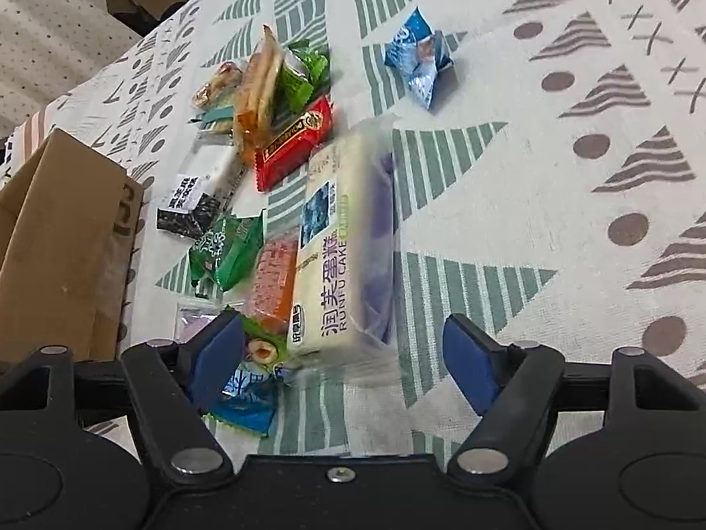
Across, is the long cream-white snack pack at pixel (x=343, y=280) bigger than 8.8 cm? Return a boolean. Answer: False
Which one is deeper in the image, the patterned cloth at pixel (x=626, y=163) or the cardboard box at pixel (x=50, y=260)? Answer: The cardboard box.
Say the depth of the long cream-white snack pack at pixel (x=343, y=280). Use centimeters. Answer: 20.7 cm.
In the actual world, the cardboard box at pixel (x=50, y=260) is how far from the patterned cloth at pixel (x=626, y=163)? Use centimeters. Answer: 34.3 cm.
